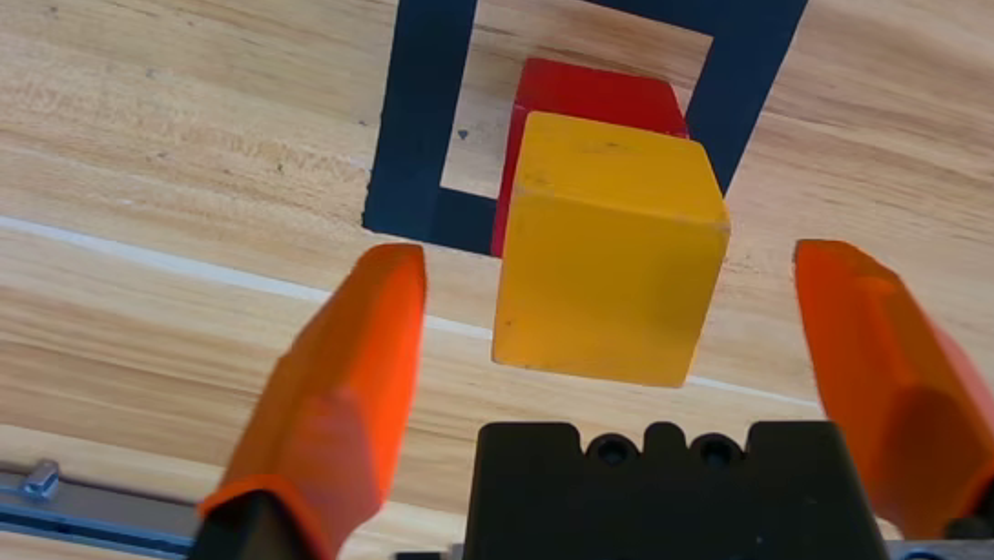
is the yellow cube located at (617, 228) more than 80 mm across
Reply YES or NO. NO
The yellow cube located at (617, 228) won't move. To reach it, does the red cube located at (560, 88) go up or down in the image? down
